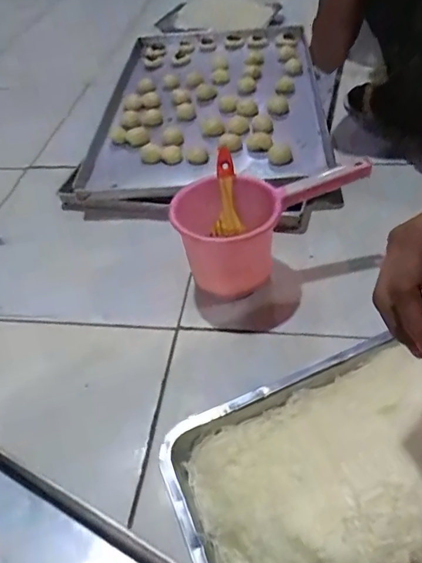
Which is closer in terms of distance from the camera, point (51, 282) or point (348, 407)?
point (348, 407)

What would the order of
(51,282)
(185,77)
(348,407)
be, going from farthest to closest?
(185,77), (51,282), (348,407)

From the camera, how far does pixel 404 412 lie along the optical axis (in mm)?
436

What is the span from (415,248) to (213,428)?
0.916 feet

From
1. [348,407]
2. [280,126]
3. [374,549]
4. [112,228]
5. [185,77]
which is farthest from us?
[185,77]

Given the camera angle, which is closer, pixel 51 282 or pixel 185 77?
pixel 51 282

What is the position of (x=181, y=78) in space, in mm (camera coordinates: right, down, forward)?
(-68, -469, 1064)

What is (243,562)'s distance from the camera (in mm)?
396

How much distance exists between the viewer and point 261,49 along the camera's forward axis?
1.109m

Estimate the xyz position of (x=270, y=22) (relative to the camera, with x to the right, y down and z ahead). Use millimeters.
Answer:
(163, -714, 1268)

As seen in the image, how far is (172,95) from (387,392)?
81.3cm

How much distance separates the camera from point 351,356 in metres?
0.517

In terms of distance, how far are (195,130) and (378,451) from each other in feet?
2.292

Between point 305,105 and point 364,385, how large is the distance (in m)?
0.640

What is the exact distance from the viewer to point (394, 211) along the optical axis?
903 millimetres

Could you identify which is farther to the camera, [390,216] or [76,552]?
[390,216]

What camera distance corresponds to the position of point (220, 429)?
0.483 m

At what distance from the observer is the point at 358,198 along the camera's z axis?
879 millimetres

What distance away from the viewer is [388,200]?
892 millimetres

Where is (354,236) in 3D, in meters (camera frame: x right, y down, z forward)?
(0.283, -0.089, 0.906)

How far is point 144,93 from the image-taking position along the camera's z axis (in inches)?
41.19

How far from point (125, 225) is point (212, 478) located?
1.486ft

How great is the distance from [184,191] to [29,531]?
424mm
